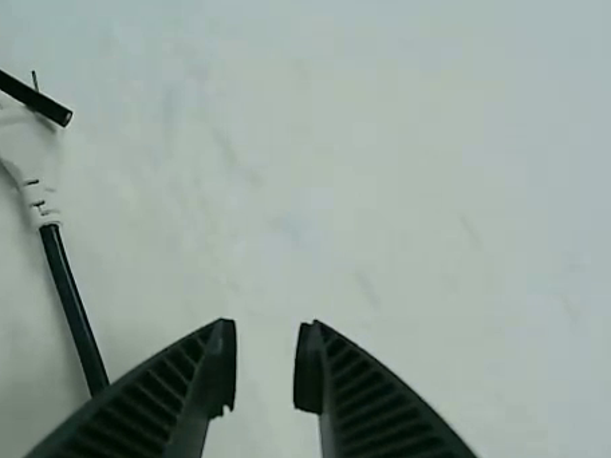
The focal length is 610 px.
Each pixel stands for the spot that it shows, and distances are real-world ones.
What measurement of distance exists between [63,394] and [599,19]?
252 millimetres

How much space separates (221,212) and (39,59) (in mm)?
82

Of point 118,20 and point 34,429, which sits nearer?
point 34,429

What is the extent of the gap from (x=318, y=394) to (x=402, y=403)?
0.021m

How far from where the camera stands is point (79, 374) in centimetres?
16.3

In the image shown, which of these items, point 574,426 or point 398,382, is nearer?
point 398,382

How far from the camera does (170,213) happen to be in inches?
7.42

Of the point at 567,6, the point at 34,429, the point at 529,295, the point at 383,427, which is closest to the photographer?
the point at 383,427

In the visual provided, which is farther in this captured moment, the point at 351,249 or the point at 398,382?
the point at 351,249

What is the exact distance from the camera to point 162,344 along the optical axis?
171 mm

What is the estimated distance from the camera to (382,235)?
201mm

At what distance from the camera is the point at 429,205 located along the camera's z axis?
0.689ft

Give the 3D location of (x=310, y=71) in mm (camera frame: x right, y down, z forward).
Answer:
(2, -57, 223)

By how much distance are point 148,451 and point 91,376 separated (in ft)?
0.252

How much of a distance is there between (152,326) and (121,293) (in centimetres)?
1.3

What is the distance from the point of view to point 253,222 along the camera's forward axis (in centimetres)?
19.3

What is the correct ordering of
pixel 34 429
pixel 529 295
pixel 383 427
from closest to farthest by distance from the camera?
pixel 383 427, pixel 34 429, pixel 529 295

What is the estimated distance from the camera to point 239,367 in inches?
6.83

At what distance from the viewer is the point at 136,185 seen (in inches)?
7.47

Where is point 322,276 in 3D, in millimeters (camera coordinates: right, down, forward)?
(5, 15, 191)

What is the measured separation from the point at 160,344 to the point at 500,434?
10.3 cm

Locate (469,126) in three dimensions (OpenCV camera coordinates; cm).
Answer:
(5.9, -3.7, 22.8)

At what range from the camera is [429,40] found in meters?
0.241
